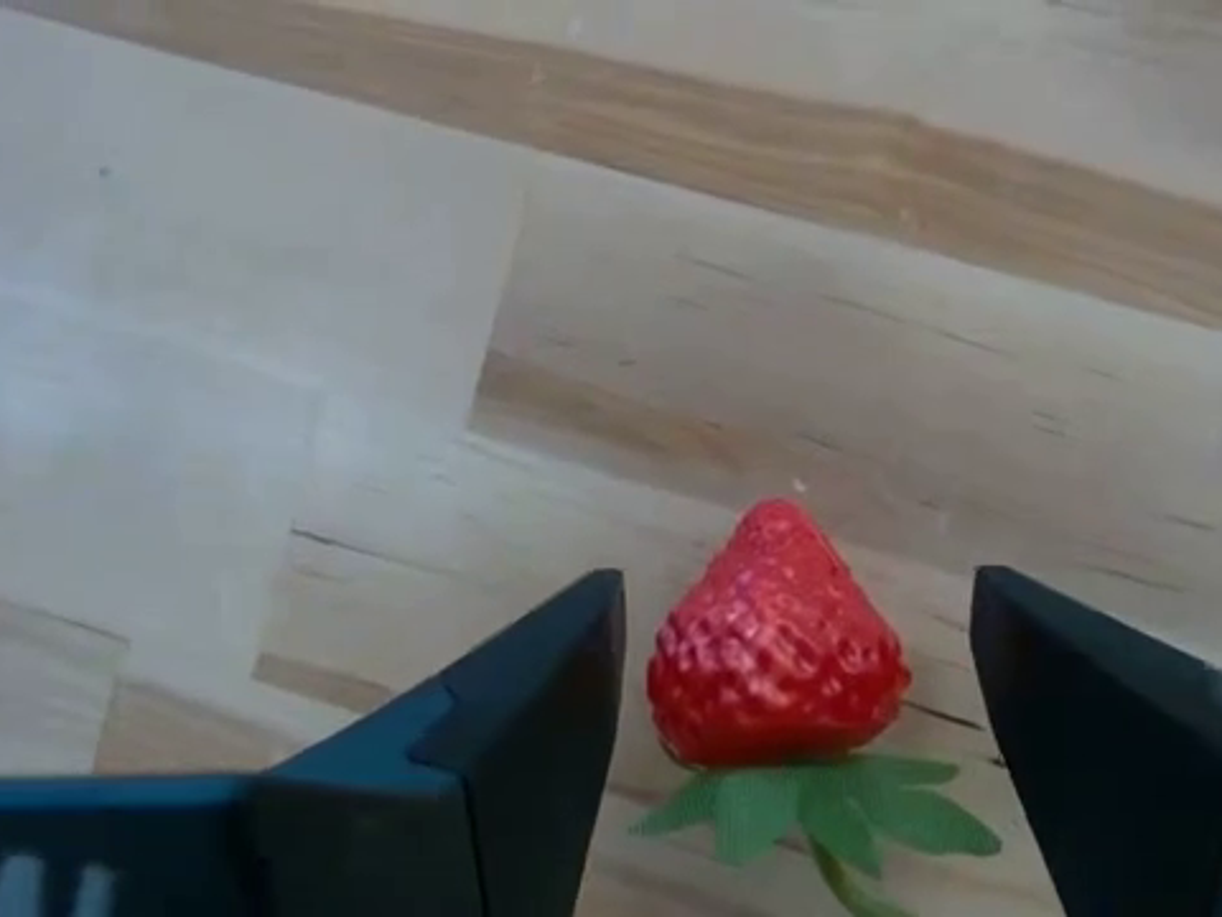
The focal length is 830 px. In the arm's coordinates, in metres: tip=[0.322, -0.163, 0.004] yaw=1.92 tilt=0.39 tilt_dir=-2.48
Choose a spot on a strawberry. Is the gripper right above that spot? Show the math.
Strawberry: pixel (780, 645)
Going straight down, the gripper lands at: (807, 605)
Offset right in the image: about -0.003 m
Offset up in the image: about -0.003 m
Image right, in the arm's axes = (cos(yaw), sin(yaw)) = (cos(1.92), sin(1.92)) = (-0.342, 0.940)
Image up, in the arm's axes = (-sin(yaw), cos(yaw)) = (-0.940, -0.342)
Move = offset right * image right + offset up * image up = -0.003 * (-0.342, 0.940) + (-0.003) * (-0.940, -0.342) = (0.004, -0.002) m
Target = tip + move = (0.322, -0.163) + (0.004, -0.002) = (0.326, -0.165) m
Distance to move = sqrt(0.004^2 + (-0.002)^2) = 0.004 m
Lined up (within 0.02 m)? 0.004 < 0.02, so yes
